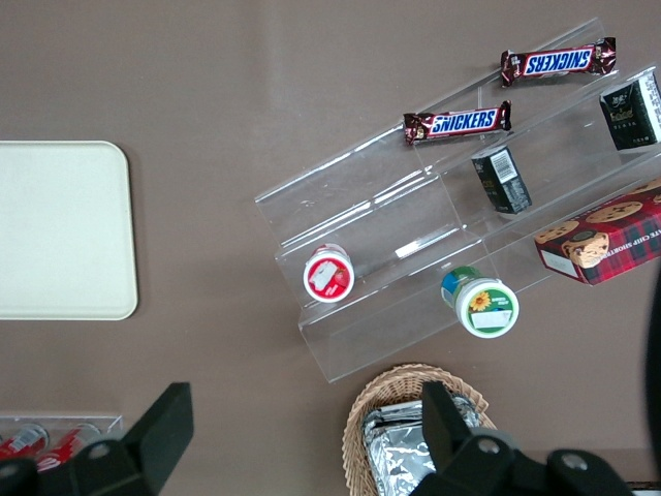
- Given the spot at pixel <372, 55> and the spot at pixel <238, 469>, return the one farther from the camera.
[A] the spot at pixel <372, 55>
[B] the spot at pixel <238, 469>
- B
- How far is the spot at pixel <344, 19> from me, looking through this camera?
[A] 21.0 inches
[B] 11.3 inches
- A
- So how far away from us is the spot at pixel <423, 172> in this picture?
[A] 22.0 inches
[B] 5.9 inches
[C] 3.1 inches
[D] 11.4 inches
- A
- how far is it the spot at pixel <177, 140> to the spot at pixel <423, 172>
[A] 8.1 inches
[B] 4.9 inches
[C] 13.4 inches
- C
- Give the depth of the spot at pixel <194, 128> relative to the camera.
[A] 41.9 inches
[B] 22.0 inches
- B
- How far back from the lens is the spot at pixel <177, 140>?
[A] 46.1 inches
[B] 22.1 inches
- B
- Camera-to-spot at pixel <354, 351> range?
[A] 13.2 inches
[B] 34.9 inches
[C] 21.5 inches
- C
